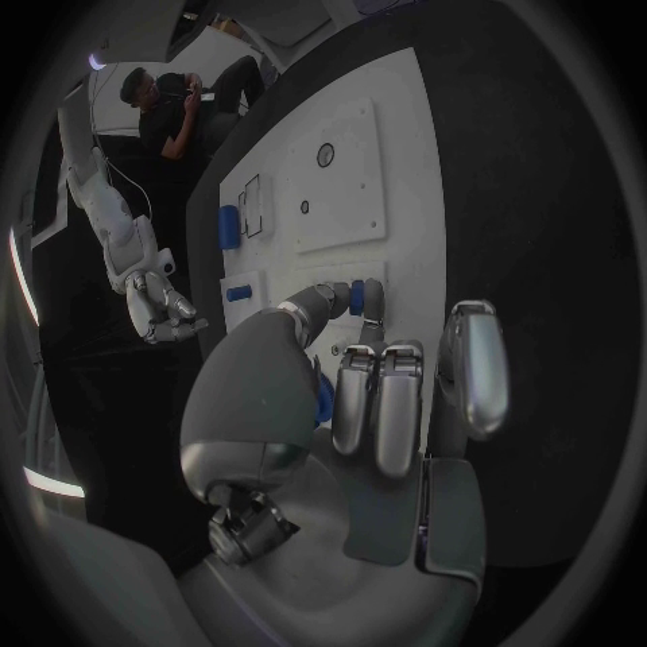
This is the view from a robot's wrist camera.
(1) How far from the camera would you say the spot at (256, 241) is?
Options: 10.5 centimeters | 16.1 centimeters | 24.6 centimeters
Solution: 24.6 centimeters
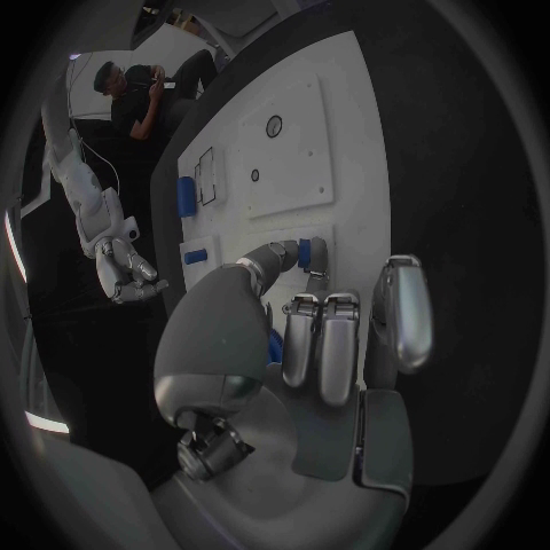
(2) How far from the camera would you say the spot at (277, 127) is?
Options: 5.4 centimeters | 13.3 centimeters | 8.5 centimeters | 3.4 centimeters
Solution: 13.3 centimeters
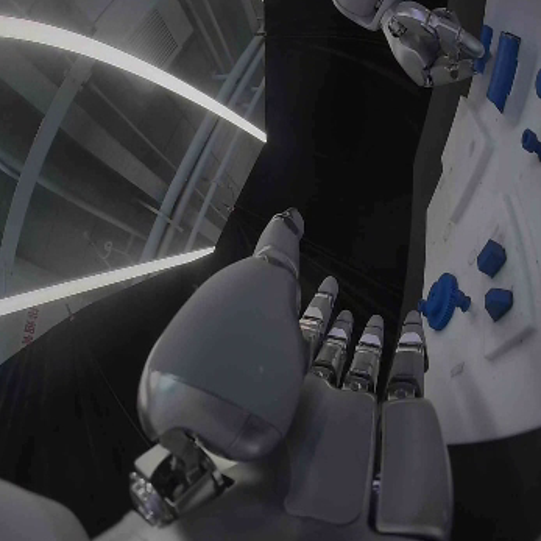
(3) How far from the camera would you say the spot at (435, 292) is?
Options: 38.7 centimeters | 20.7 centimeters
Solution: 20.7 centimeters
